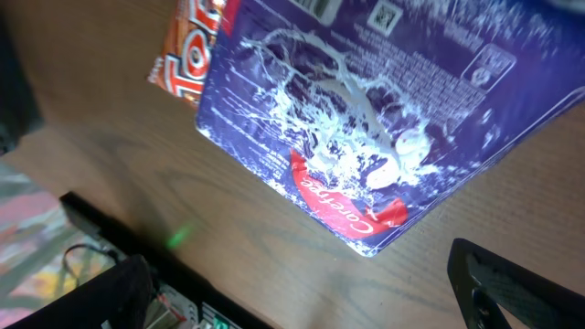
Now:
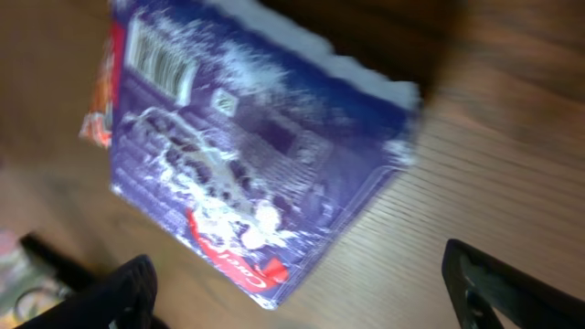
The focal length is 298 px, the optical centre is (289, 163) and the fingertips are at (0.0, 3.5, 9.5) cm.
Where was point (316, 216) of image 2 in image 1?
[473, 147]
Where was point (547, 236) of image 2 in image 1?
out of view
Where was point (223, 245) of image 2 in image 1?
[336, 187]
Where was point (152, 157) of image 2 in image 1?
[265, 90]
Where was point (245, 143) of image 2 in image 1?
[397, 65]
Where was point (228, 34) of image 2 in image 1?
out of view
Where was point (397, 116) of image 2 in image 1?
out of view
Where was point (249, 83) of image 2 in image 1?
out of view
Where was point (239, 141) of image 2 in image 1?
[389, 64]
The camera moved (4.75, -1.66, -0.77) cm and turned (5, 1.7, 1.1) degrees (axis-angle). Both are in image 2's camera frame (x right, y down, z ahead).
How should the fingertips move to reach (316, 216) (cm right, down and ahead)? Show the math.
Match in image 1: (473, 147)
Lens distortion: small
Corrected for the turn = (473, 147) rotated by (-5, -1.7, -1.1) degrees = (461, 170)
Disparity in x = 461 − 316 = 145 px
Pixels from centre = 461 − 289 = 172 px
Depth = (focal length × move right − pixels from centre × move ahead) / disparity = (298 × 4.75 − 172 × (-0.77)) / 145 = (1415.5 − (-132.44)) / 145 = 1547.94 / 145 = 10.7 cm
Right of the camera = (x − centre x) × depth / focal length = (316 − 289) × 10.7 / 298 = 1.0 cm
Down from the camera = (y − centre y) × depth / focal length = (216 − 163) × 10.7 / 298 = 1.9 cm
Offset = (right, down, depth) − fingertips = (1.0, 1.9, 10.7) − (0.0, 3.5, 9.5) = (1.0, -1.6, 1.2) cm
Between the fingers? no
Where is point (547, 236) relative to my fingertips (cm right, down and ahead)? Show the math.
Match in image 1: out of view, so can't triangulate
Estimated depth ≈ 12.8 cm
Right of the camera ≈ 11.3 cm
Down from the camera ≈ 3.2 cm
Offset = (right, down, depth) − fingertips = (11.3, 3.2, 12.8) − (0.0, 3.5, 9.5) = (11.3, -0.3, 3.3) cm
Between the fingers? no
